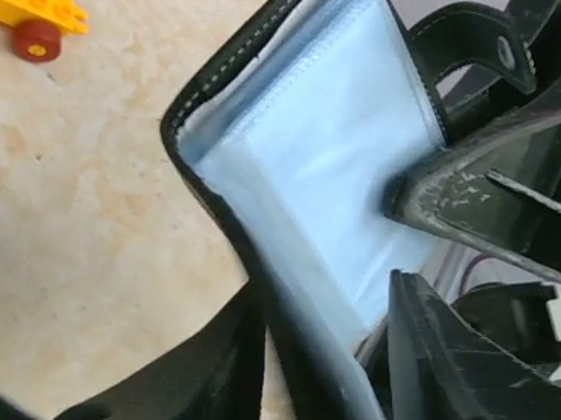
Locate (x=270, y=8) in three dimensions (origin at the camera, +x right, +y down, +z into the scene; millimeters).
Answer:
(-2, -47, 153)

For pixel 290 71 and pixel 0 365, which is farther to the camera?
pixel 0 365

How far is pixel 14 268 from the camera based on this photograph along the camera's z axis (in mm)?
356

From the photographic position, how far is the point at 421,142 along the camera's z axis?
0.638 ft

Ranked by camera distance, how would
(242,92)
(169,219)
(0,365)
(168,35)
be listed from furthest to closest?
(168,35)
(169,219)
(0,365)
(242,92)

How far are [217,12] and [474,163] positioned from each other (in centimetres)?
44.1

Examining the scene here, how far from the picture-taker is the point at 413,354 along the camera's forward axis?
0.104 m

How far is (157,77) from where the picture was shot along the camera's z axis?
0.496m

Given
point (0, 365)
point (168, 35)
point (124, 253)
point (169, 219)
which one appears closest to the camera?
point (0, 365)

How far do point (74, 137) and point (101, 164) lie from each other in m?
0.023

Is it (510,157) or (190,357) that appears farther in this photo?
(510,157)

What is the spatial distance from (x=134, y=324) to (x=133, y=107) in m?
0.157

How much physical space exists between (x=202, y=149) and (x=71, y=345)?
0.255m

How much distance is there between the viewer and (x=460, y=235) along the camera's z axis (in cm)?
20.0

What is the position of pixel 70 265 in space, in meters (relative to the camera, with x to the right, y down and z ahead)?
(-0.119, 0.032, 0.382)

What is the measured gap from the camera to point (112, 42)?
0.475m

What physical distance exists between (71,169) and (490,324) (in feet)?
1.036

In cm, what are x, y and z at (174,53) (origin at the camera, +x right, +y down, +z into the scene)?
(-8.3, -12.3, 52.1)

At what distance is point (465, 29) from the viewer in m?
0.209

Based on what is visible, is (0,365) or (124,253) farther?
(124,253)

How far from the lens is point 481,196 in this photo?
203 mm

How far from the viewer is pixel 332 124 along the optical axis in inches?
6.56

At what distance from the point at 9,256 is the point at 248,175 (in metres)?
0.248
